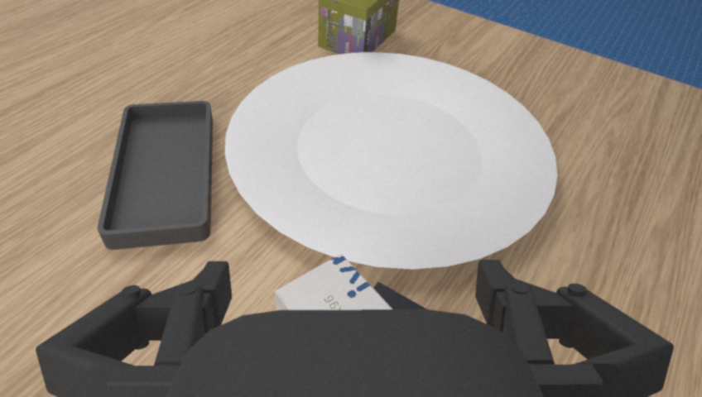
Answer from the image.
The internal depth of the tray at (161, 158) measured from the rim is 1.2 centimeters.
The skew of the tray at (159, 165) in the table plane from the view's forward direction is 13°.
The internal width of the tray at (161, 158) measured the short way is 6.1 centimeters.
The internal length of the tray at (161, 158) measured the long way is 13.3 centimeters.
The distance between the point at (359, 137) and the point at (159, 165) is 15.8 centimeters.
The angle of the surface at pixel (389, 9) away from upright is 0°.
